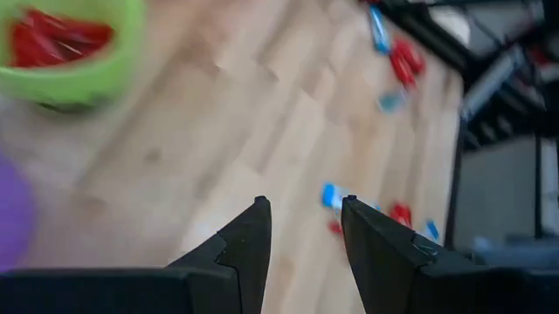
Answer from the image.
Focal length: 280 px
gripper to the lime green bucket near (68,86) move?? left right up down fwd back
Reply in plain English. 182 mm to the left, 34 mm up and 134 mm forward.
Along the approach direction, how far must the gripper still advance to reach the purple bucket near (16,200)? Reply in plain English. 99 mm ahead.
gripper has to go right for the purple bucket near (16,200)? Nope
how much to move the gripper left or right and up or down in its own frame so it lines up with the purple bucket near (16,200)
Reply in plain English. Go 220 mm to the left and 50 mm down.
